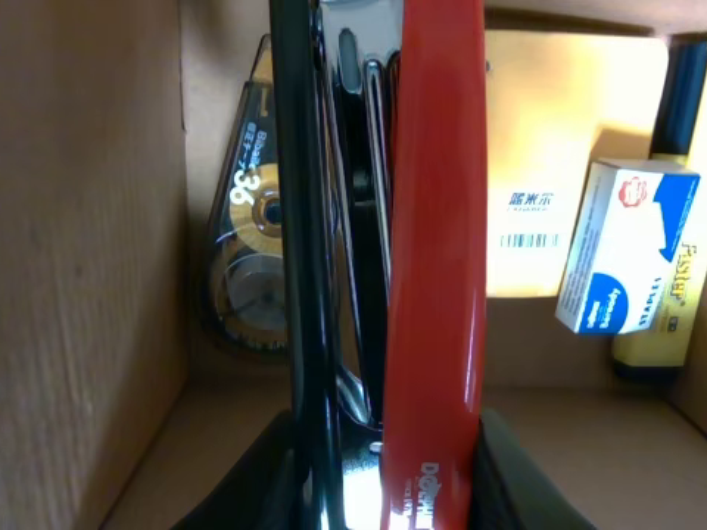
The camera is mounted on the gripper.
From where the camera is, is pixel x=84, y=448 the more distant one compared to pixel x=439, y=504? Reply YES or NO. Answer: YES
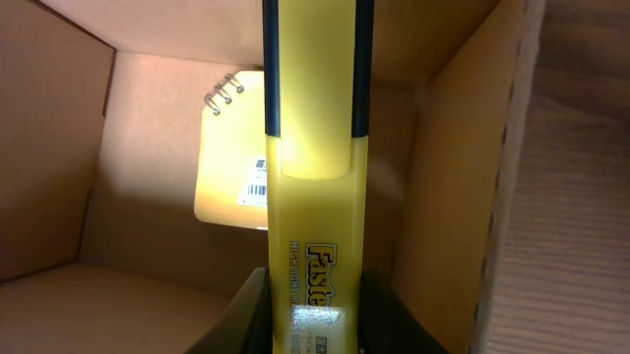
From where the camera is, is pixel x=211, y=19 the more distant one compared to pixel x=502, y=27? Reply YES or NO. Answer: YES
